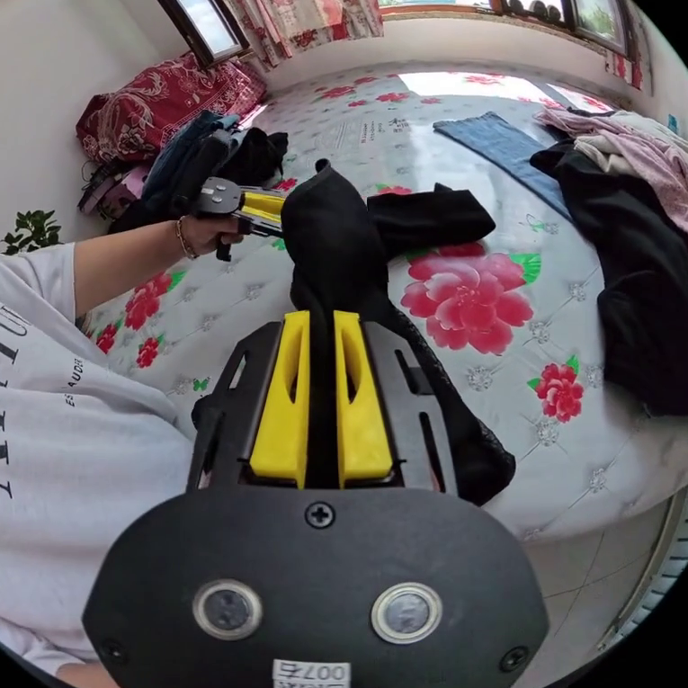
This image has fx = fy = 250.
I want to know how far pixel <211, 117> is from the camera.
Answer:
41.5cm
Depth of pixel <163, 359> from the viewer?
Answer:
46.2cm
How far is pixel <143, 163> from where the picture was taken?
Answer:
72.8cm
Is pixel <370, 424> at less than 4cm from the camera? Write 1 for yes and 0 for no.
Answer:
0
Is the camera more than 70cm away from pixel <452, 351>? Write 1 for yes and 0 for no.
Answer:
0
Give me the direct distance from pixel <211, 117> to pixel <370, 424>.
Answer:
75.7cm
